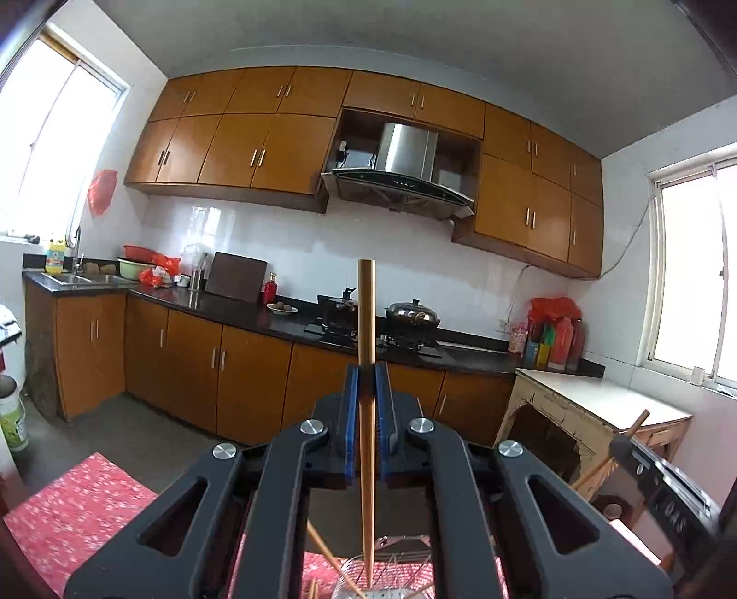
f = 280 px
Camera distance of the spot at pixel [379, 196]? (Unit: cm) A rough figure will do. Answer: 163 cm
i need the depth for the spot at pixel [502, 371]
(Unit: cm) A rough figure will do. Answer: 134 cm
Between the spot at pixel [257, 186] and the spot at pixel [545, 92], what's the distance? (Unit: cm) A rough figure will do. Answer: 226 cm
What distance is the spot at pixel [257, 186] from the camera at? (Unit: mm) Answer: 1461 mm
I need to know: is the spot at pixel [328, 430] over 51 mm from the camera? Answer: yes
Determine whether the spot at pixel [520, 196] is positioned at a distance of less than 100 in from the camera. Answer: yes
